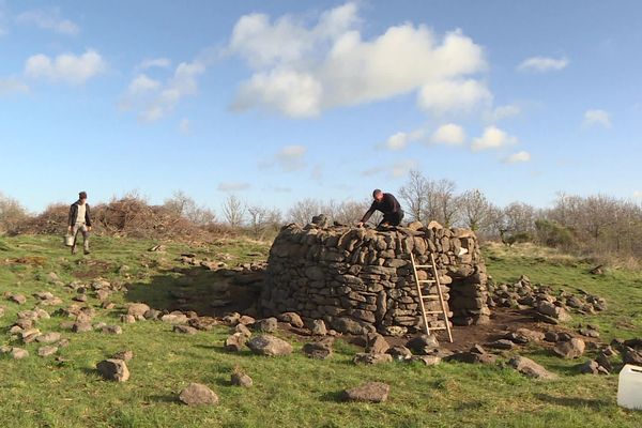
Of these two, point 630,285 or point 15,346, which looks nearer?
point 15,346

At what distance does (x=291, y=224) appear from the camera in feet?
44.3

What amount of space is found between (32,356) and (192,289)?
6.77 metres

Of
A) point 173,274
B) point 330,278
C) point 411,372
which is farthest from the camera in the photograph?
point 173,274

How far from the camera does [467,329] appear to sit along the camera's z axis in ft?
37.4

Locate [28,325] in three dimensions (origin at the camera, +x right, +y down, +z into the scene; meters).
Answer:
(-4.85, 1.85, 8.80)

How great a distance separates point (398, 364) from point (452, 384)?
1200mm

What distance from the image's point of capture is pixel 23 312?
974 centimetres

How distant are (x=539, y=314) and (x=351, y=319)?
443 cm

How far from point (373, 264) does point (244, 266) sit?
20.6 feet

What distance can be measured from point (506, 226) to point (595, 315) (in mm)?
57947

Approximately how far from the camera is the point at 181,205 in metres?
45.3

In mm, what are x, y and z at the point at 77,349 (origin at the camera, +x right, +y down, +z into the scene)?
(-3533, 1964, 7715)

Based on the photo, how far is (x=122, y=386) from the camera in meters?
6.29

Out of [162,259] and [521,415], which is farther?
[162,259]

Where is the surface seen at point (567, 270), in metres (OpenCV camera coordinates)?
(10.14, 2.31, 21.84)

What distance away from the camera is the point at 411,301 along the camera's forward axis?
36.0ft

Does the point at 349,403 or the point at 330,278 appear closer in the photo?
the point at 349,403

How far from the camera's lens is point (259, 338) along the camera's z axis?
8.32 m

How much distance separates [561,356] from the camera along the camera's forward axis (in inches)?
360

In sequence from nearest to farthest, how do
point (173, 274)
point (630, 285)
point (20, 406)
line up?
point (20, 406)
point (173, 274)
point (630, 285)

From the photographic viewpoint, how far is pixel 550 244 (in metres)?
37.3

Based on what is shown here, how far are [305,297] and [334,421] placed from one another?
6.19 m
